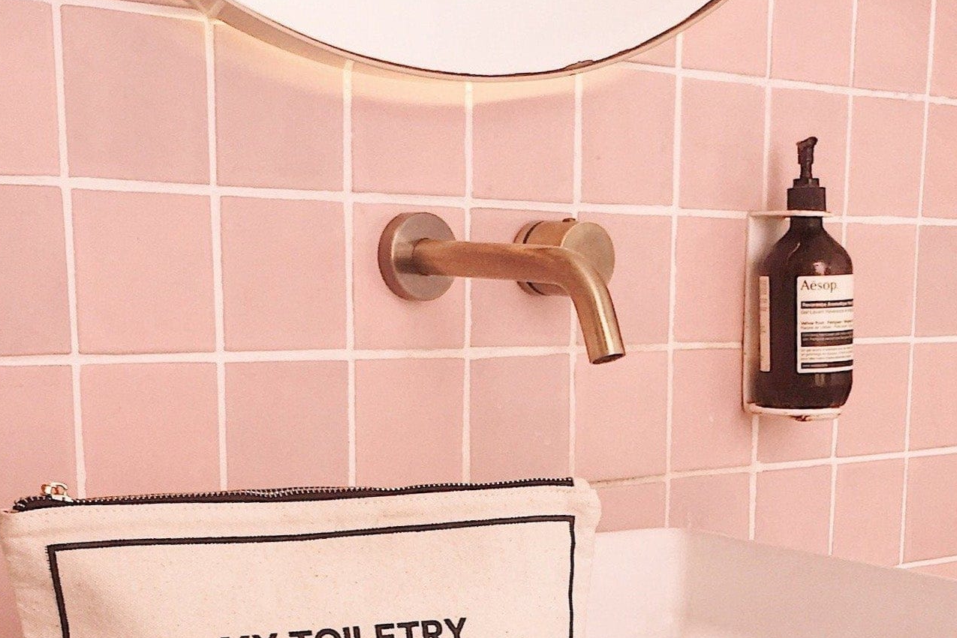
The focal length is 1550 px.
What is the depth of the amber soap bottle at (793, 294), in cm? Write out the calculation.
Edges: (813, 137), (799, 416)
Real size ~ 23.0 cm
Apparent size = sqrt((813 - 799)**2 + (416 - 137)**2) = 279 px
Depth = focal length * real size / apparent size = 1550 * 23.0 / 279 = 127.8 cm
